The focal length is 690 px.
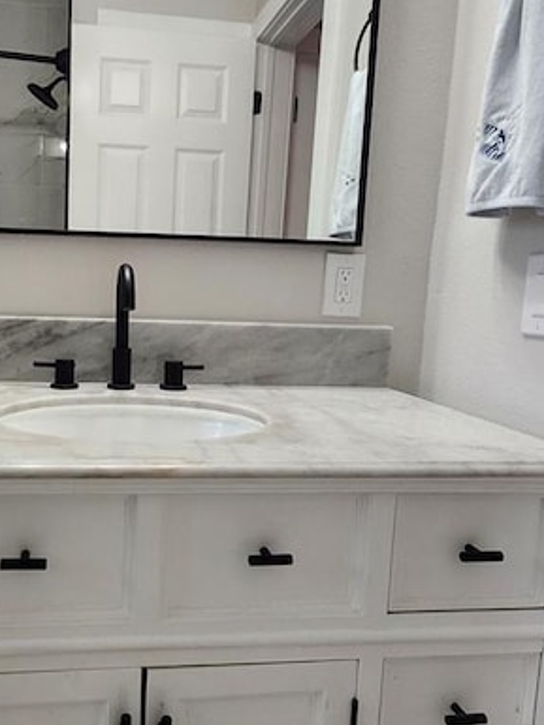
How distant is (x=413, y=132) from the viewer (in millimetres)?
1434

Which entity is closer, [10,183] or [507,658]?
[507,658]

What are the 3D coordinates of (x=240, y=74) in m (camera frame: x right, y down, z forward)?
(-0.07, -0.54, 1.30)

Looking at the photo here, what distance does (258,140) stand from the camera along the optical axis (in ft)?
4.37

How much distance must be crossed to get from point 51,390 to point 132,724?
0.57 meters

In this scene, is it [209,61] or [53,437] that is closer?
[53,437]

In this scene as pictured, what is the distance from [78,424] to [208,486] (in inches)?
16.9

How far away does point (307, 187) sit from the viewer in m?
1.37

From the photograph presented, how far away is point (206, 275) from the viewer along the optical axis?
1353 millimetres

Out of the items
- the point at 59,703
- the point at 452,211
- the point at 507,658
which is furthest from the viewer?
the point at 452,211

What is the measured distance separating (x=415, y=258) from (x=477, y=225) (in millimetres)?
164

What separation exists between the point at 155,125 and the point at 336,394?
0.61 m

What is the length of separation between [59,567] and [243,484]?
0.23 m

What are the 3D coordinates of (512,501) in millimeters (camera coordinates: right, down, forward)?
(283, 170, 909)

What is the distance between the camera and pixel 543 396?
1.14m

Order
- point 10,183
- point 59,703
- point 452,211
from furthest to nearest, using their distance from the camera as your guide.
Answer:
1. point 452,211
2. point 10,183
3. point 59,703

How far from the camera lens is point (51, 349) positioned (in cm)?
124

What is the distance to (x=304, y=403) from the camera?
122cm

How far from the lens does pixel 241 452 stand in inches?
32.5

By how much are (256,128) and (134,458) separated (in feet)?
2.63

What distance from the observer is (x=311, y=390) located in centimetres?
137

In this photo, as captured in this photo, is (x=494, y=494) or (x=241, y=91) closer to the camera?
(x=494, y=494)

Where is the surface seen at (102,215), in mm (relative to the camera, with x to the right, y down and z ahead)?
(-321, -274, 1260)
